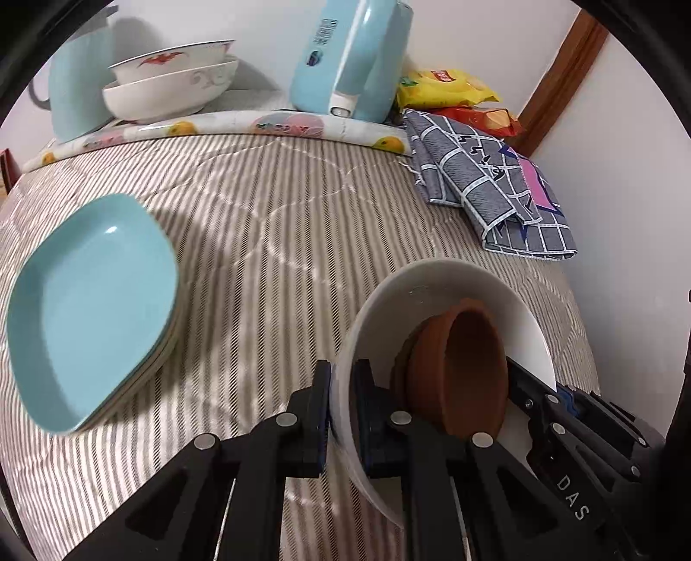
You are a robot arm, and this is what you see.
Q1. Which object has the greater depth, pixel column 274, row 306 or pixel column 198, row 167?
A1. Pixel column 198, row 167.

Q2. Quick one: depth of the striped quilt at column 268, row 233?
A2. ~7.5 inches.

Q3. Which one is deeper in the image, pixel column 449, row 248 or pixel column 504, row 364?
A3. Pixel column 449, row 248.

